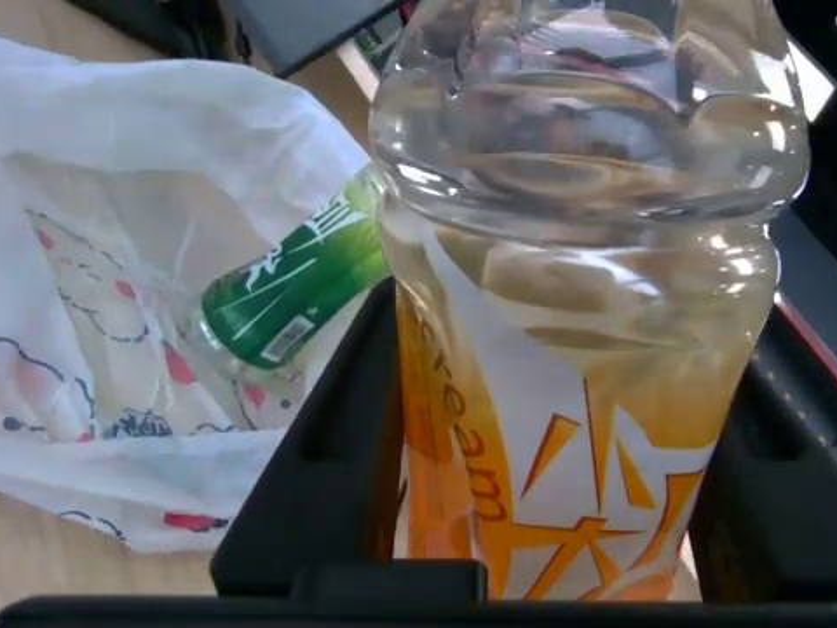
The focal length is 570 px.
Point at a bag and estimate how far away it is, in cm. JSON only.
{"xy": [131, 173], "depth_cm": 37.3}
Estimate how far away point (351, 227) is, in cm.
34.3
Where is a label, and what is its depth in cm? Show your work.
Location: (274, 299)
Endpoints: (279, 242), (332, 314)
Span in pixels = √((332 - 279)² + (314 - 242)²) = 89 px
True span ≈ 5.5 cm
Distance from the camera = focal length × true span / span in pixels = 570 × 5.5 / 89 = 35.2 cm
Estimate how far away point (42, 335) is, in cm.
25.6
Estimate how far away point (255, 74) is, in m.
0.381
